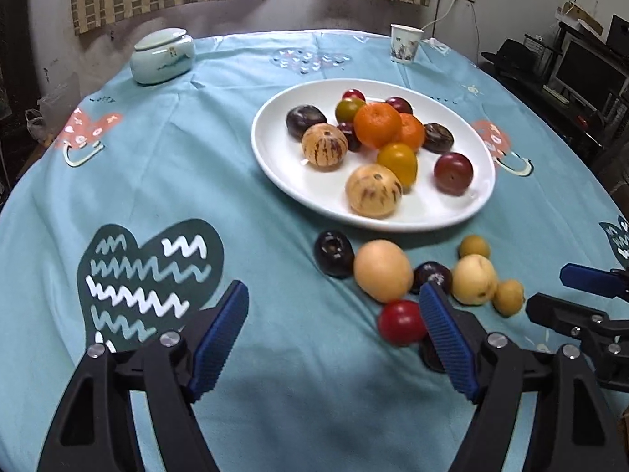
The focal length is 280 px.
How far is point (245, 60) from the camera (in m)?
0.477
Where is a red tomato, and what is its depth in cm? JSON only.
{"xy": [401, 323], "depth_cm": 15.4}
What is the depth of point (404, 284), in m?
0.170
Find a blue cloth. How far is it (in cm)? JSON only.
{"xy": [151, 175], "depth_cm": 24.8}
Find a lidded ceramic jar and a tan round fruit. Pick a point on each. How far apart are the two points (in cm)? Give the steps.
Lidded ceramic jar: at (162, 55), depth: about 37.2 cm
Tan round fruit: at (382, 270), depth: about 17.0 cm
Gap in the image plane: about 45.4 cm
Depth gap = 37.2 - 17.0 = 20.2 cm
Distance = sqrt(gap in the image plane^2 + depth gap^2) = sqrt(45.4^2 + 20.2^2) = 49.7 cm
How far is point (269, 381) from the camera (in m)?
0.144
